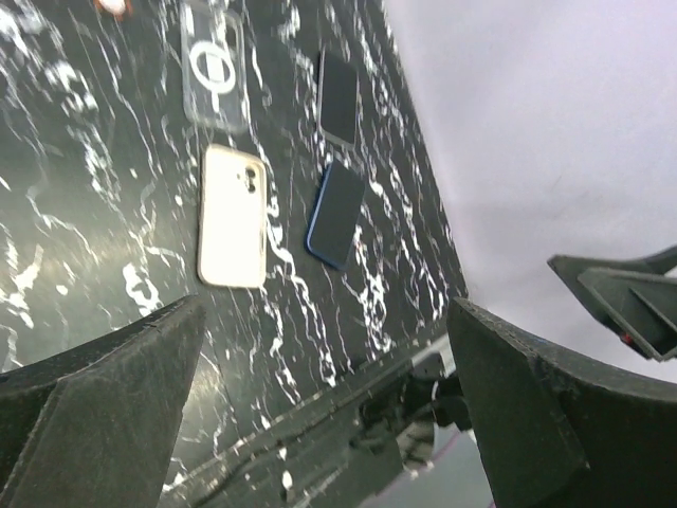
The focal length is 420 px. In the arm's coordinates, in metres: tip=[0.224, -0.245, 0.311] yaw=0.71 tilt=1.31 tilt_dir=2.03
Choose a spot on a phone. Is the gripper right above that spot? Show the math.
Phone: pixel (231, 251)
Going straight down, the gripper lands at: (94, 358)
Gap right in the image ≈ 0.109 m
Gap up in the image ≈ 0.120 m
Image right, in the arm's axes = (cos(yaw), sin(yaw)) = (cos(0.71), sin(0.71)) = (0.758, 0.652)
Image up, in the arm's axes = (-sin(yaw), cos(yaw)) = (-0.652, 0.758)
Move = gap right * image right + gap up * image up = 0.109 * (0.758, 0.652) + 0.120 * (-0.652, 0.758) = (0.004, 0.162) m
Goal = tip + move = (0.224, -0.245) + (0.004, 0.162) = (0.228, -0.083) m
Distance to move = sqrt(0.004^2 + 0.162^2) = 0.162 m
Lined up (within 0.02 m)? 0.162 >= 0.02, so no
